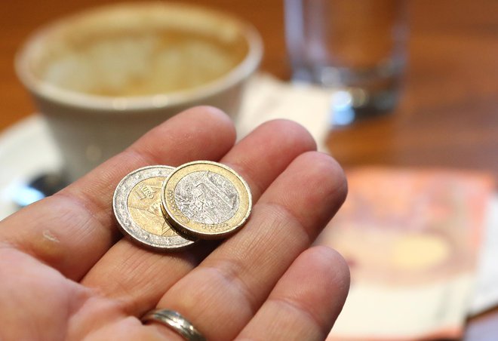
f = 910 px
Between pixel (96,138) and the coin inner disc near (207,197), the nearer to the camera turns out to be the coin inner disc near (207,197).
The image puts the coin outer ring near (195,225) at a depth of 22.4 cm.
Measured in 3D, the distance from the coin outer ring near (195,225) to pixel (376,275) is 7.8 cm.
The z-distance from the camera to pixel (119,62) is 33.7 cm.
Between pixel (376,275) and the coin with embossed figure near (206,200), the lens is nearest to the coin with embossed figure near (206,200).
The camera's distance to pixel (84,152) comes out to 28.9 cm.
